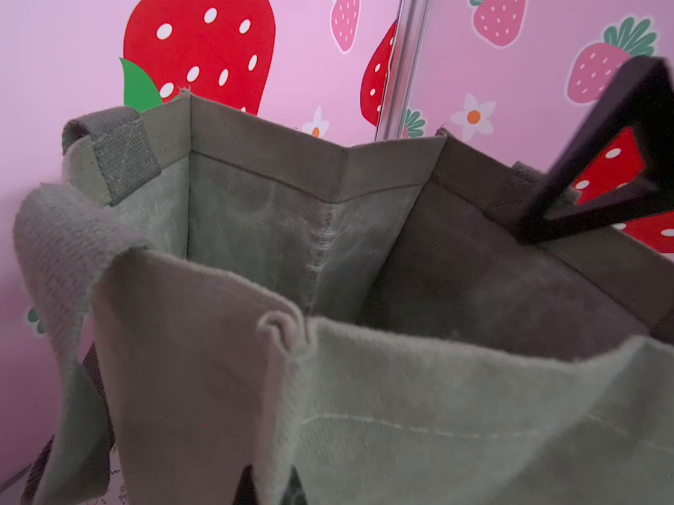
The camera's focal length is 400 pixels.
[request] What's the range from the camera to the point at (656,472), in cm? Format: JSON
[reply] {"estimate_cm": 12.7}
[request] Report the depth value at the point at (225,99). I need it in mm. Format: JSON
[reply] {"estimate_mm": 375}
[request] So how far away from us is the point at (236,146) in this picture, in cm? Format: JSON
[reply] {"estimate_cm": 20.8}
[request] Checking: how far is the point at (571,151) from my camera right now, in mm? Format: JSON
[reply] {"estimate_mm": 184}
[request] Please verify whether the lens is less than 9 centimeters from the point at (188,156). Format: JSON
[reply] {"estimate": false}
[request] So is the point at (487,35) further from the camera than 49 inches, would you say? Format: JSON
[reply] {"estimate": false}
